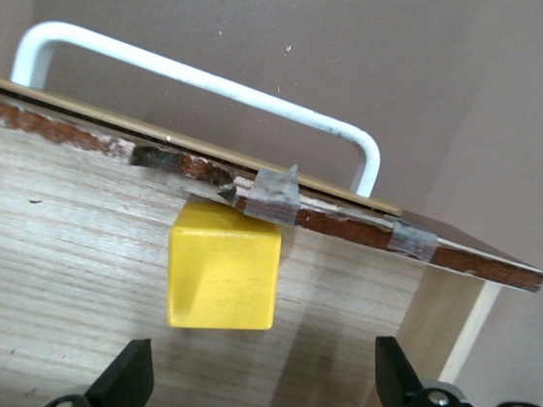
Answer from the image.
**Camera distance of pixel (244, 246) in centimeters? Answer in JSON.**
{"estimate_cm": 16.4}

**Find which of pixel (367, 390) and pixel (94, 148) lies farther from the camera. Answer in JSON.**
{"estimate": "pixel (367, 390)"}

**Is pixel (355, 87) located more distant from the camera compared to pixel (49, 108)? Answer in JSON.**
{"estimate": true}

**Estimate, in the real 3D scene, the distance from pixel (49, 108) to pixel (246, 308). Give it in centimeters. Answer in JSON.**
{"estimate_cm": 11.6}

